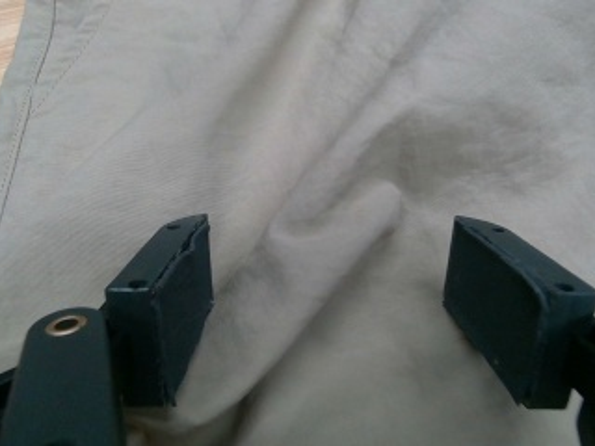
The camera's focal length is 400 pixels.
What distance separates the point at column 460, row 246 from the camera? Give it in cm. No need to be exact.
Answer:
9cm.
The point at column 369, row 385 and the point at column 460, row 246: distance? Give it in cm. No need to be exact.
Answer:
4cm.
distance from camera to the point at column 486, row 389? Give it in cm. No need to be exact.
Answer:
8cm.
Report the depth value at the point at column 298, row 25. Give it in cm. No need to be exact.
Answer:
15cm.
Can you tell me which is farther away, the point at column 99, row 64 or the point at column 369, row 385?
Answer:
The point at column 99, row 64.
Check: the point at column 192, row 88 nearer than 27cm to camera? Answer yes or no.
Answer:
Yes.
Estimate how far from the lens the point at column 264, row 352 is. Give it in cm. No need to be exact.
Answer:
9cm.
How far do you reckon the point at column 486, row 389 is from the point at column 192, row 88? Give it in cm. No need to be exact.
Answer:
12cm.
